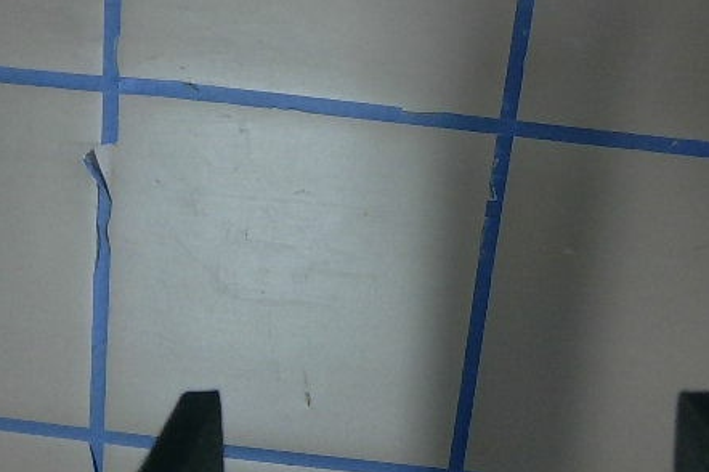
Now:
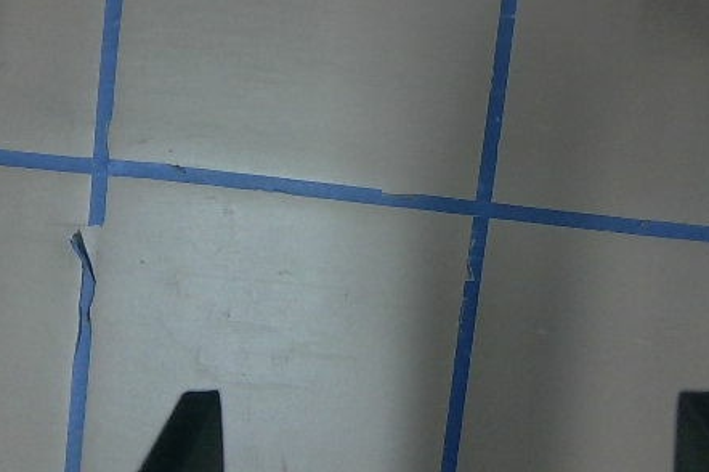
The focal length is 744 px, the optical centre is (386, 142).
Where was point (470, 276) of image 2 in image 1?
[493, 196]
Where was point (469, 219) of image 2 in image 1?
[492, 137]
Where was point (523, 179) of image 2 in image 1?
[550, 96]
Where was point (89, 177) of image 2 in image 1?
[100, 95]
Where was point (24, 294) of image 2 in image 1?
[41, 213]
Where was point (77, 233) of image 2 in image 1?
[91, 152]
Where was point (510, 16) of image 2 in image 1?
out of view
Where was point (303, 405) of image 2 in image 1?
[324, 322]
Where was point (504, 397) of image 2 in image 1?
[525, 316]
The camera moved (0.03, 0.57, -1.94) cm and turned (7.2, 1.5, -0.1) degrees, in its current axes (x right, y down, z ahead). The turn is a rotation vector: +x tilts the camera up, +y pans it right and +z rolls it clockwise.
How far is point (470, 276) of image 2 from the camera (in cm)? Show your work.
Match in image 1: (493, 196)
Lens distortion: small
Without the rotation = (493, 196) rotated by (-7.2, -1.5, 0.1) degrees = (475, 291)
Parallax in y = 291 - 276 = 15 px
Pixels from centre = 291 - 142 = 149 px
Depth = (focal length * move down - pixels from centre * move ahead) / parallax = (744 * 0.57 - 149 * (-1.94)) / 15 = (424.08 - (-289.06)) / 15 = 713.14 / 15 = 47.5 cm
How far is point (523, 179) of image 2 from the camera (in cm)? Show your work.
Match in image 1: (550, 96)
Lens distortion: small
Without the rotation = (550, 96) rotated by (-7.2, -1.5, 0.1) degrees = (530, 190)
Parallax in y = 190 - 179 = 11 px
Pixels from centre = 190 - 142 = 48 px
Depth = (focal length * move down - pixels from centre * move ahead) / parallax = (744 * 0.57 - 48 * (-1.94)) / 11 = (424.08 - (-93.12)) / 11 = 517.2 / 11 = 47.0 cm
